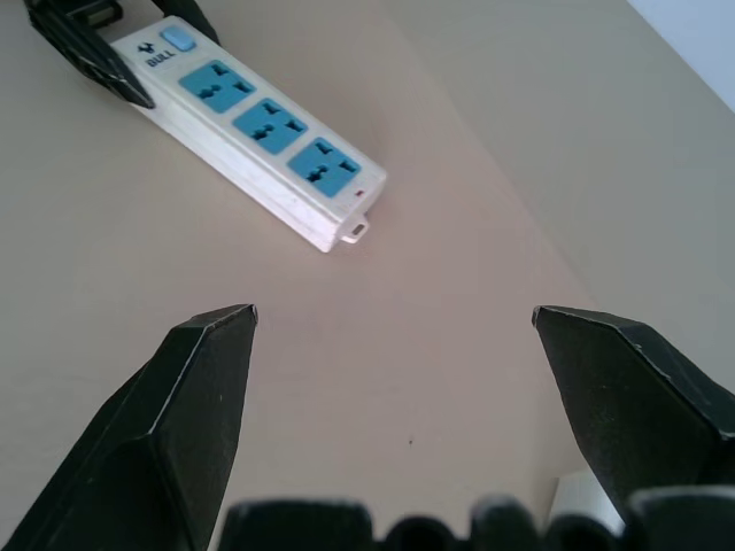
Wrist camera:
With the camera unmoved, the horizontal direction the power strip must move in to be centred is right.
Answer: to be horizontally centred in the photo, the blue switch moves right.
